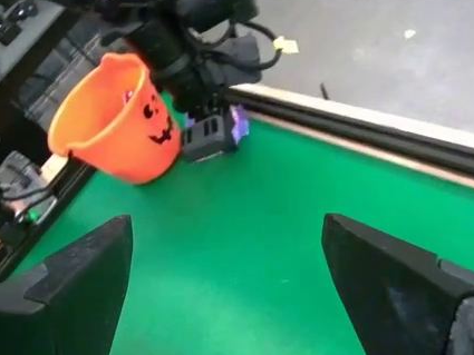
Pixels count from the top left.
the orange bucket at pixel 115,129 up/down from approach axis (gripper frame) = down 5.3 cm
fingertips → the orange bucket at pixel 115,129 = 34.5 cm
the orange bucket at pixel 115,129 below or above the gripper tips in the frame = above
